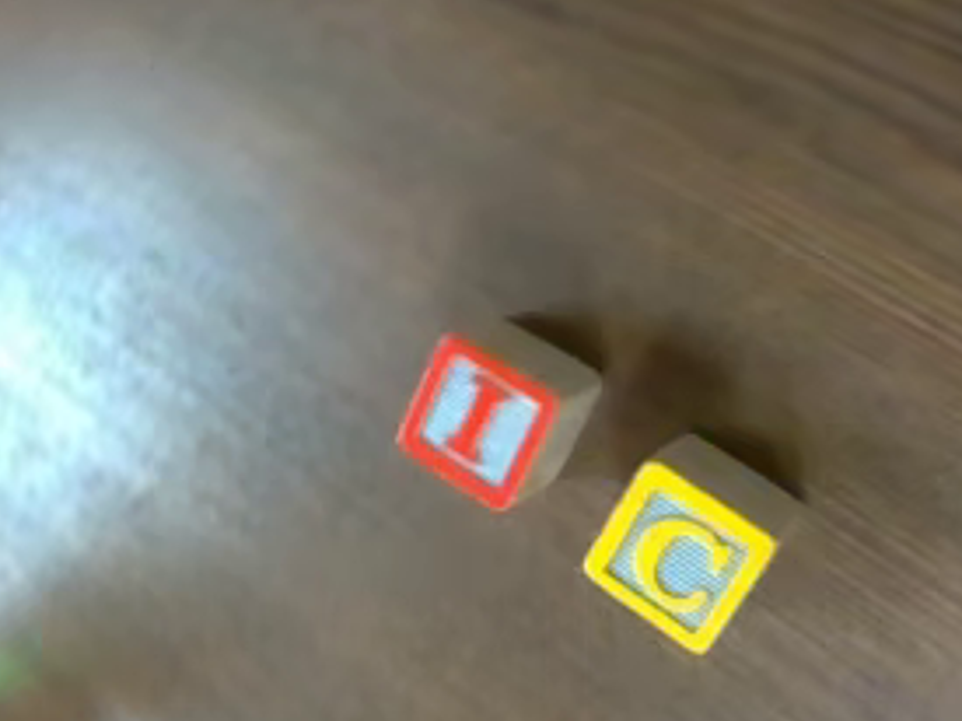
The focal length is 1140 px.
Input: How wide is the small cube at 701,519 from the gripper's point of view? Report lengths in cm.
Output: 2.9 cm
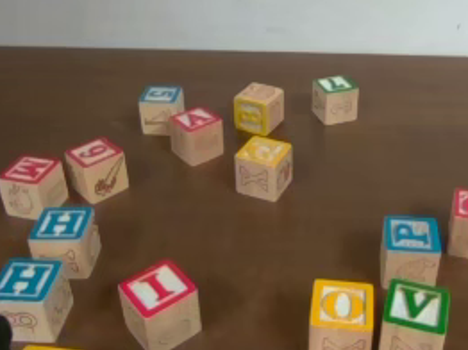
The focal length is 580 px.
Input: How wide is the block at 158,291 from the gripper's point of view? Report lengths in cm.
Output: 3.7 cm
